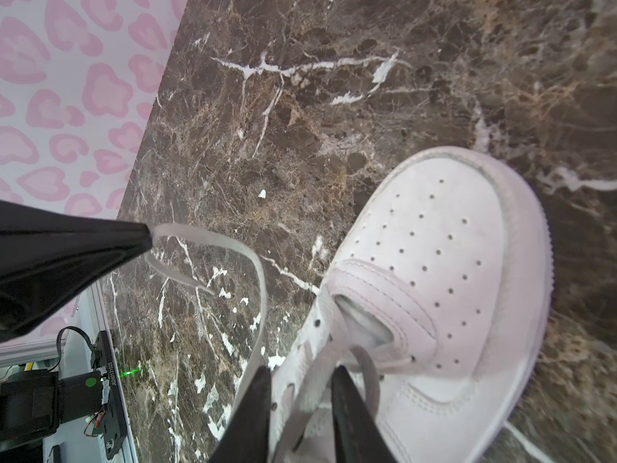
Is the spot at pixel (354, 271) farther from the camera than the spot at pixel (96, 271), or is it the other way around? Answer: The spot at pixel (96, 271).
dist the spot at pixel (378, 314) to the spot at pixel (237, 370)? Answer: Around 20.6 centimeters.
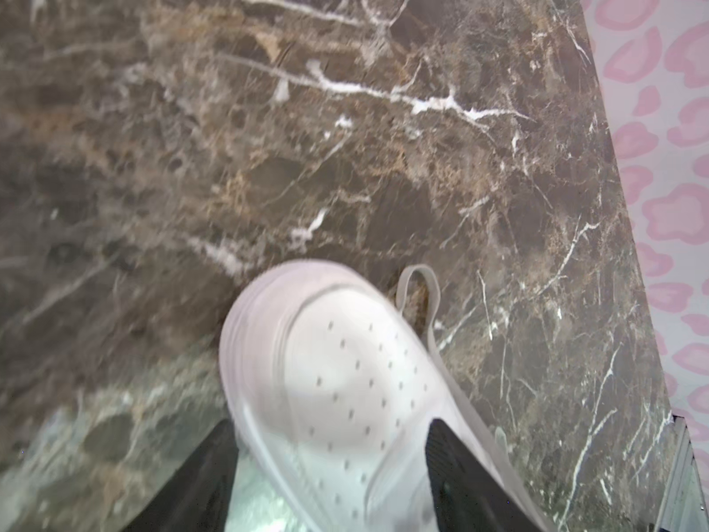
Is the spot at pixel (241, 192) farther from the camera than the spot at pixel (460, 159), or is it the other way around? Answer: The spot at pixel (460, 159).
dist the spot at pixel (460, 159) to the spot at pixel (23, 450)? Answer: Around 29.3 centimeters.
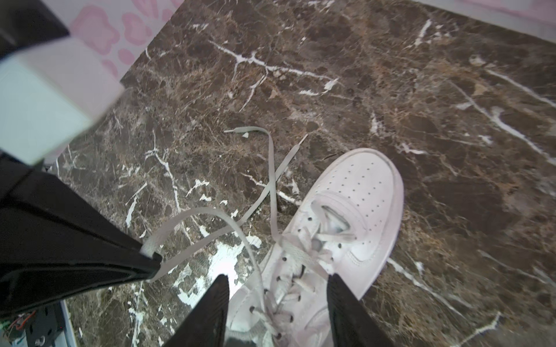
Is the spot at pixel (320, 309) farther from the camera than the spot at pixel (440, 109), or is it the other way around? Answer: The spot at pixel (440, 109).
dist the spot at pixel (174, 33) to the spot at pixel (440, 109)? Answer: Around 51.6 centimeters.
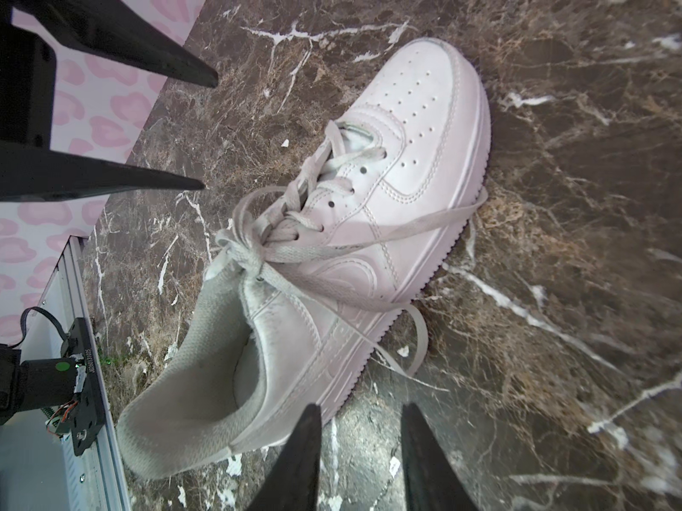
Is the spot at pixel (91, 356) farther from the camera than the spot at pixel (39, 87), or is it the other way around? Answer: The spot at pixel (91, 356).
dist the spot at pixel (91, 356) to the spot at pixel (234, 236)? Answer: Around 49.0 centimeters.
